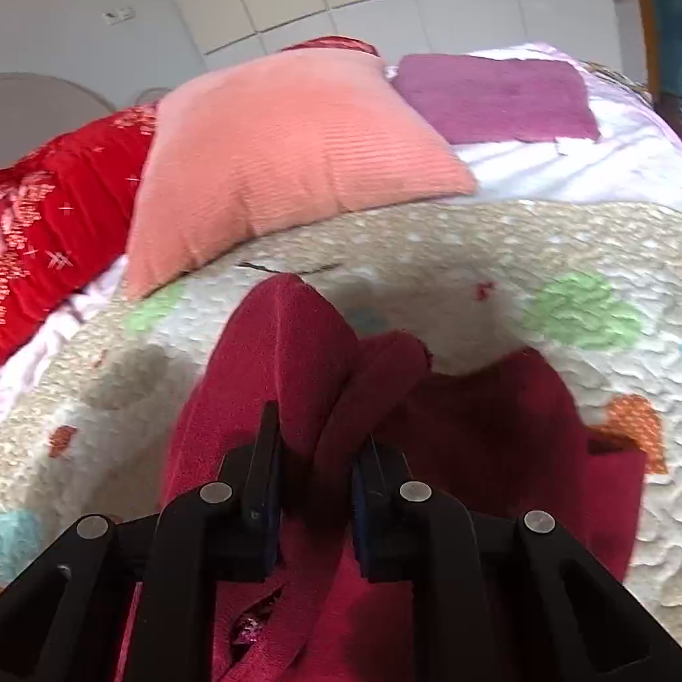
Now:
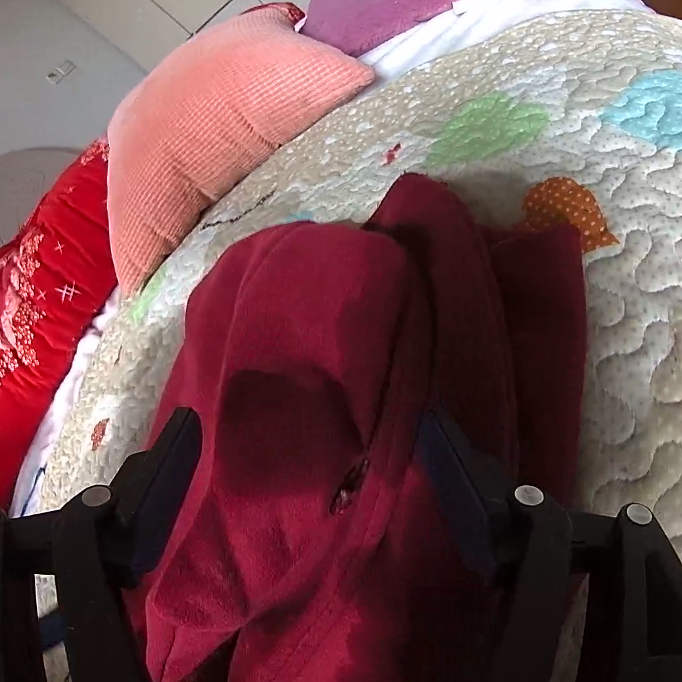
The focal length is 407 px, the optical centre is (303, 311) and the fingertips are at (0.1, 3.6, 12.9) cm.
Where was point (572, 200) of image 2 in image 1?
[644, 423]
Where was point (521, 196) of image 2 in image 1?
[606, 402]
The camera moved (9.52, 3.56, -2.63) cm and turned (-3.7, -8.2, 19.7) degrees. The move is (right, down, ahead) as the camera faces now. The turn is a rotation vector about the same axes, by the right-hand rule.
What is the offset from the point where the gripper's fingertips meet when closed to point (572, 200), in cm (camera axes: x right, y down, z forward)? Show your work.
Match in image 1: (644, 423)
Lens distortion: too large to triangulate
Depth by eye ≈ 16.4 cm
Right of the camera ≈ 13.3 cm
Down from the camera ≈ -5.5 cm
Offset = (right, down, depth) - fingertips = (13.3, -5.5, 16.4) - (0.1, 3.6, 12.9) = (13.2, -9.1, 3.5) cm
Between the fingers? no
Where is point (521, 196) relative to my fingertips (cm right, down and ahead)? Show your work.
Match in image 1: (606, 402)
Lens distortion: too large to triangulate
Depth by eye ≈ 18.8 cm
Right of the camera ≈ 11.6 cm
Down from the camera ≈ -6.1 cm
Offset = (right, down, depth) - fingertips = (11.6, -6.1, 18.8) - (0.1, 3.6, 12.9) = (11.5, -9.7, 5.9) cm
Between the fingers? no
